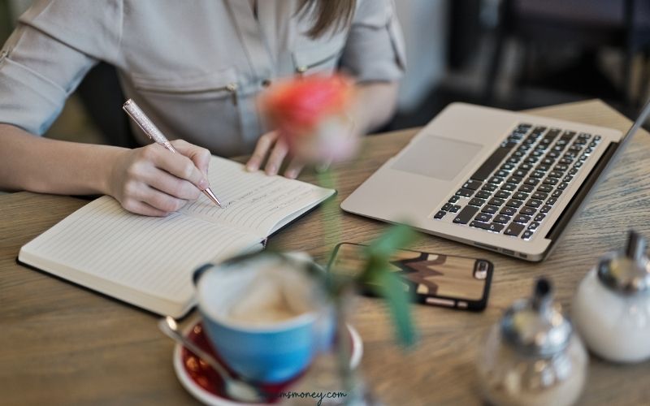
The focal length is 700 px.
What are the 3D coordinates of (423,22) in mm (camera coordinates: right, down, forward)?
(368, -673, 2600)

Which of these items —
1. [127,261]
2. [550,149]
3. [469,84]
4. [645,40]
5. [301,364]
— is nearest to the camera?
[301,364]

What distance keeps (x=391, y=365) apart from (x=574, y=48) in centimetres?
258

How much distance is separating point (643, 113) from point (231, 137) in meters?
0.65

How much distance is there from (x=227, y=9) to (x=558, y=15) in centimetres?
147

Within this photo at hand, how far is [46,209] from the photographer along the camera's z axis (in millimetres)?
858

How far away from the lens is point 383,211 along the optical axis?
80 cm

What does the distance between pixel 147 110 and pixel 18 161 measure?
0.29 m

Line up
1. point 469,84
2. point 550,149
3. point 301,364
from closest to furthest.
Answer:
point 301,364 → point 550,149 → point 469,84

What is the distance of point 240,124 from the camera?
1.13 m

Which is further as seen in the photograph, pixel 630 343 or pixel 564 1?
pixel 564 1

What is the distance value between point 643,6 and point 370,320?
6.09ft

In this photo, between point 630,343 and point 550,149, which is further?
point 550,149

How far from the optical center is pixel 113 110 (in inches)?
61.5

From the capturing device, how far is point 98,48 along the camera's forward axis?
3.24 feet

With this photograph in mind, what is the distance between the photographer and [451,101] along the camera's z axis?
8.76 feet

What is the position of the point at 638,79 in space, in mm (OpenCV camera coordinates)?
(1165, -458, 2596)

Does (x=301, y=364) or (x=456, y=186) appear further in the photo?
(x=456, y=186)

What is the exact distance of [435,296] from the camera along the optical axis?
653mm

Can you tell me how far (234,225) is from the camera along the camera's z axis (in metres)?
0.77

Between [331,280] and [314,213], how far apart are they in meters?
0.37

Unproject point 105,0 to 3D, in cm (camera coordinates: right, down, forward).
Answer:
(-30, -28, 95)

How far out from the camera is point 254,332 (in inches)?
19.1
